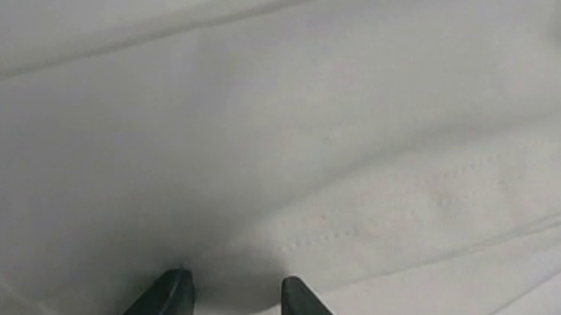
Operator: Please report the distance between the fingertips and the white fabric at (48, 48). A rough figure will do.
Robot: approx. 0.06 meters
